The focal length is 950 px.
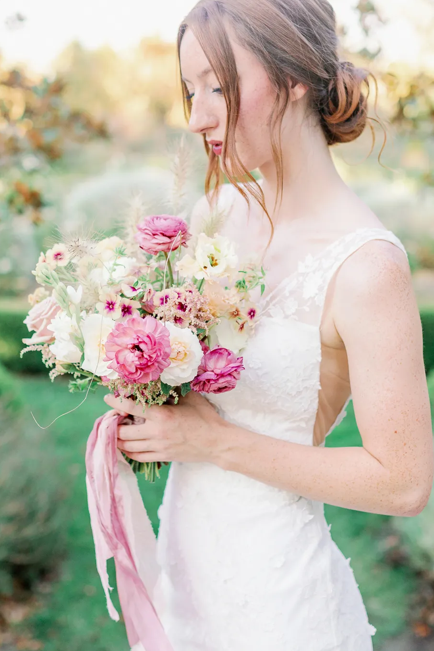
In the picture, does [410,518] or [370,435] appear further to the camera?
[410,518]

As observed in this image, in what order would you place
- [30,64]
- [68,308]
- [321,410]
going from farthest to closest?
[30,64] > [321,410] > [68,308]

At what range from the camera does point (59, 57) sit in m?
16.9

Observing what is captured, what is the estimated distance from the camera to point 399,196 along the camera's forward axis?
42.2 feet

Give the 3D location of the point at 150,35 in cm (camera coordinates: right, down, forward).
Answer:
(-111, -490, 1594)

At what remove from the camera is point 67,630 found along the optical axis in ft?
17.2

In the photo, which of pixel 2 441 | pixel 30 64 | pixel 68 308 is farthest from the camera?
pixel 30 64

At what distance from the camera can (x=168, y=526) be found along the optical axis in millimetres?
1954

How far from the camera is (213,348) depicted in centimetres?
167

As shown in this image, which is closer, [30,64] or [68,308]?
[68,308]

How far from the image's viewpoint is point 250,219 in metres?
2.08

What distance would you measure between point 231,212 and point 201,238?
0.52m

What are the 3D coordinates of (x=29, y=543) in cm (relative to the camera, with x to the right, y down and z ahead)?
(-106, 123, 536)

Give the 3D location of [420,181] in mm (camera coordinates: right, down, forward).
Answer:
(986, -701, 4615)

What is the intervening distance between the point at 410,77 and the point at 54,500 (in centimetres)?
309

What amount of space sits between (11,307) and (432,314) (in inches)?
158

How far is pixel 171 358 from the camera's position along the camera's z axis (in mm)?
1551

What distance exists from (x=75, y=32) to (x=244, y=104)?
15.4 metres

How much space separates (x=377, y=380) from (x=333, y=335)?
157 mm

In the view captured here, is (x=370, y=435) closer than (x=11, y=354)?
Yes

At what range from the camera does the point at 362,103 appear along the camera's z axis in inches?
76.4

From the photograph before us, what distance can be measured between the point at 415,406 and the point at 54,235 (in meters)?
0.79

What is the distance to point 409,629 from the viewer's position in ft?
17.4
